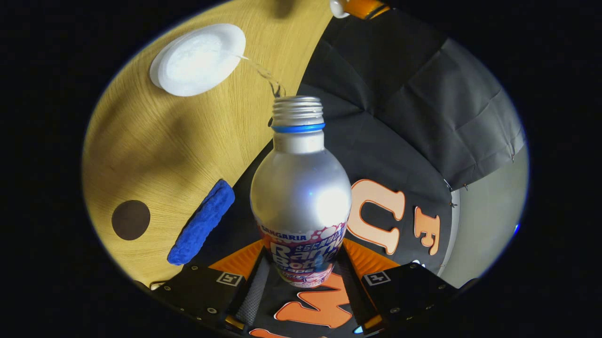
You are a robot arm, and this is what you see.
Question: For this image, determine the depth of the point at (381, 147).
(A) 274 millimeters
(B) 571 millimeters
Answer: B

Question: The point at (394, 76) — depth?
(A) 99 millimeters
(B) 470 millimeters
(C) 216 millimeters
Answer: B

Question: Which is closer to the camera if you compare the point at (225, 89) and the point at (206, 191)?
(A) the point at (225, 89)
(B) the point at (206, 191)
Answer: A

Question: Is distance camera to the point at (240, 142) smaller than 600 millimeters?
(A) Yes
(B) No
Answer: A

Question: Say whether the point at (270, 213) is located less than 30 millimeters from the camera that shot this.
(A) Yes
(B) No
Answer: B

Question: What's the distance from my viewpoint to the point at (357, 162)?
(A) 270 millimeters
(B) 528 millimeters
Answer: B

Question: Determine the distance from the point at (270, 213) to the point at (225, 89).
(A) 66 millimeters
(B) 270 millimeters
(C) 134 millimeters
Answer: B

